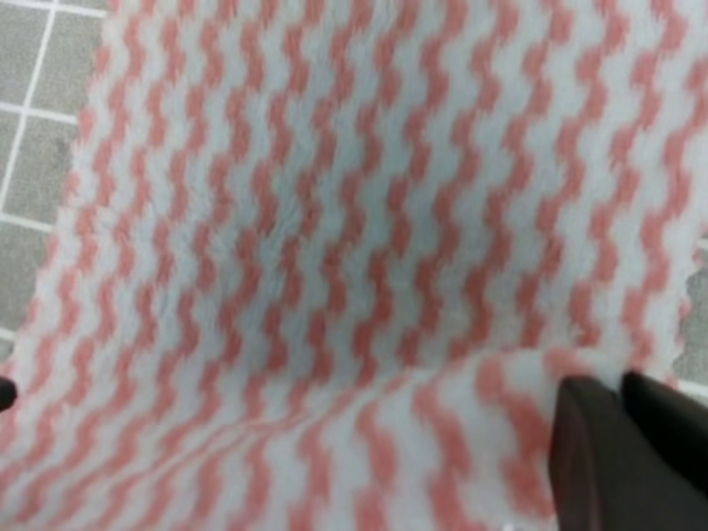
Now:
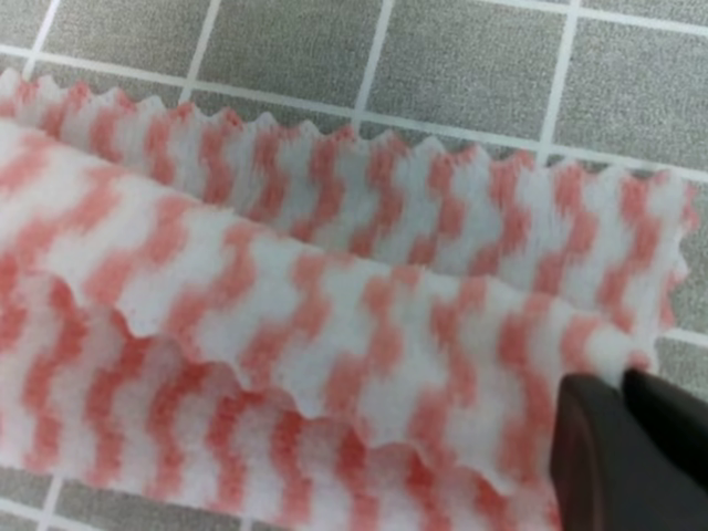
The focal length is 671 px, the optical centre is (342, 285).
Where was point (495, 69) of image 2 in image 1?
out of view
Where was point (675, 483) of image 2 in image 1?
on the gripper
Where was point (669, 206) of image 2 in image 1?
out of view
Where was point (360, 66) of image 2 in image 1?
out of view
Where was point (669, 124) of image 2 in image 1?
out of view
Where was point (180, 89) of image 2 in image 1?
out of view
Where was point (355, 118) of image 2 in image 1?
out of view
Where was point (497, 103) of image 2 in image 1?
out of view
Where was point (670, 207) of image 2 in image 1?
out of view
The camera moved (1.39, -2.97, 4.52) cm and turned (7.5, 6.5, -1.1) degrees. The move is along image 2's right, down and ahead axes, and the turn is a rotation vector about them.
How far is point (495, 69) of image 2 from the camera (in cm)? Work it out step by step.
Match in image 1: out of view, so can't triangulate
Estimated depth ≈ 16.7 cm
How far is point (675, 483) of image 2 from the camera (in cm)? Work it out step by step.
Match in image 1: it moves with the camera, so can't triangulate
Estimated depth ≈ 8.2 cm
